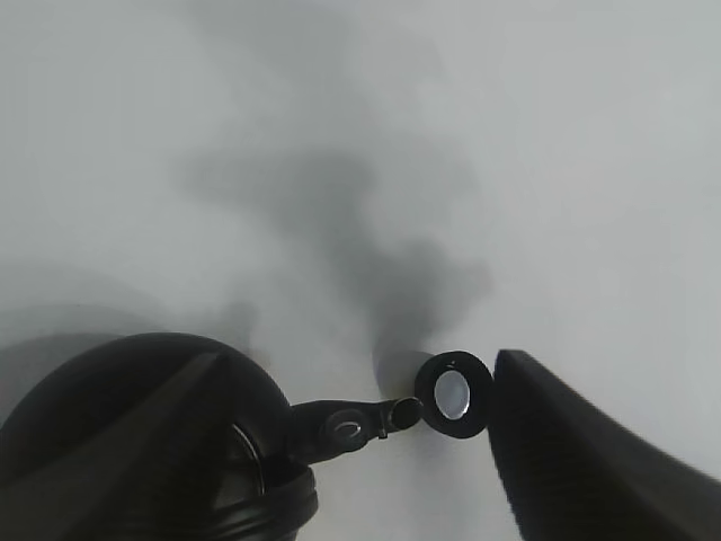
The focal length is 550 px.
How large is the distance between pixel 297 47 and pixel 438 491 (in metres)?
0.303

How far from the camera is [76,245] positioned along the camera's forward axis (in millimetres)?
295

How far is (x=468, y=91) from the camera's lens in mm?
432

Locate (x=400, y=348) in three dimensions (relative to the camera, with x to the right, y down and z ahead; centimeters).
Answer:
(2.7, 6.6, 35.9)

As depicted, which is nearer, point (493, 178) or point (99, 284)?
point (99, 284)

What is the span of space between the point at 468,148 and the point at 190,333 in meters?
0.241

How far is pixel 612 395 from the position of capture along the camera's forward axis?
42.2 centimetres

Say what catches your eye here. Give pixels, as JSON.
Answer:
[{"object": "kettle", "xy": [135, 441]}]

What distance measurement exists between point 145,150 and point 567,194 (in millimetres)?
318

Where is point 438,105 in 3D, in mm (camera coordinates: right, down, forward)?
(60, -105, 417)

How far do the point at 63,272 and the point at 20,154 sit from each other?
0.066 meters

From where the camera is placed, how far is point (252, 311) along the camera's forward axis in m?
0.325

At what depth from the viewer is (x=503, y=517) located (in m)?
0.362

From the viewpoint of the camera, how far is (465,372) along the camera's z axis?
364mm

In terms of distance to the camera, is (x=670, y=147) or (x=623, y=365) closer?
(x=623, y=365)

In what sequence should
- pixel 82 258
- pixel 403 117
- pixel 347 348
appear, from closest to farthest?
pixel 82 258
pixel 347 348
pixel 403 117

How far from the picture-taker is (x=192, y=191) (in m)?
0.327

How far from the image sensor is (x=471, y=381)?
364mm
